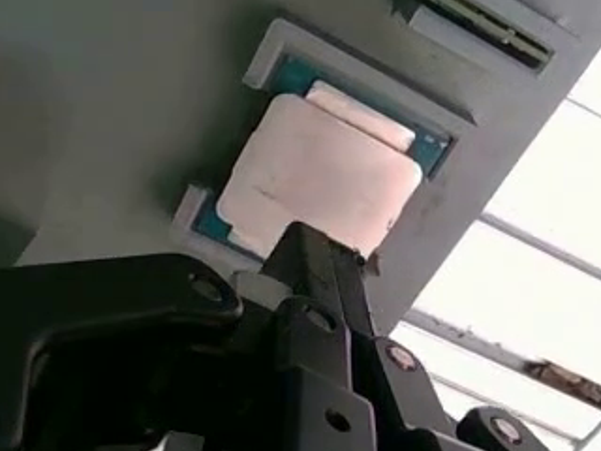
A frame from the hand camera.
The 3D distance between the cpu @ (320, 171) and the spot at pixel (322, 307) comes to 66 mm.
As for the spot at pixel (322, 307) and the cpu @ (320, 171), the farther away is the cpu @ (320, 171).
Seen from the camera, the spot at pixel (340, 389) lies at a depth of 102 mm.
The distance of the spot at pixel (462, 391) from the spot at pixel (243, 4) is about 141 mm.
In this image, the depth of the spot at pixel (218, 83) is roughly 197 mm.
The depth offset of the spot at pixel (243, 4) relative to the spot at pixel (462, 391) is -58 mm.
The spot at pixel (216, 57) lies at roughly 194 mm from the camera.
